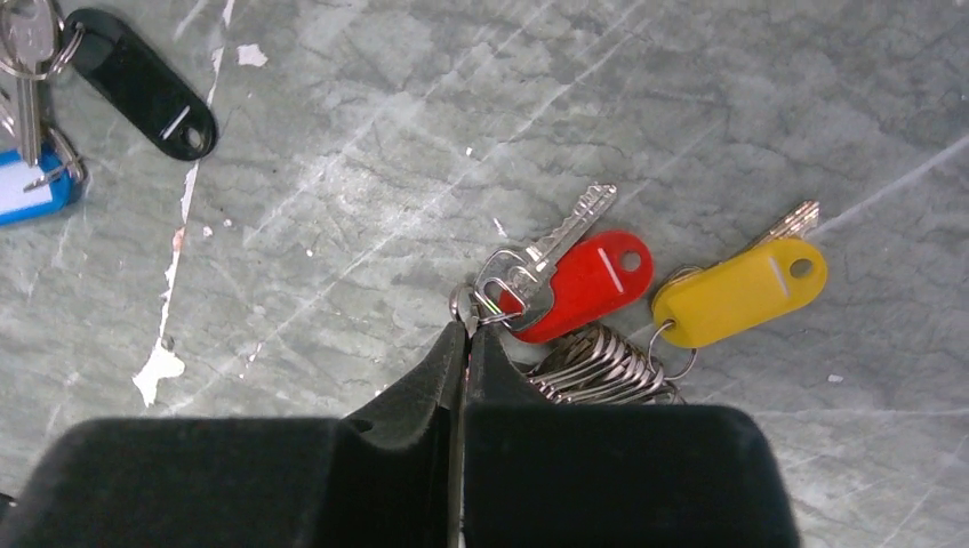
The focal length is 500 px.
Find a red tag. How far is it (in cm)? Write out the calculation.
Pixel: (603, 274)
Edge pixels: (563, 256), (595, 319)
Span in pixels = sqrt((595 - 563)^2 + (319 - 256)^2) = 71 px
Actual span: about 2.2 cm
Distance = focal length * actual span / span in pixels = 500 * 2.2 / 71 = 15.5 cm
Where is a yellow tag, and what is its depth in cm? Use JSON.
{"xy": [758, 285], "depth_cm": 13.9}
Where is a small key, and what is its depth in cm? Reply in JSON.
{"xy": [25, 42], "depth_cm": 14.2}
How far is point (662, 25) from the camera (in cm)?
12.3
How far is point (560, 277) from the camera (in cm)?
14.9
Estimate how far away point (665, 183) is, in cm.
13.8
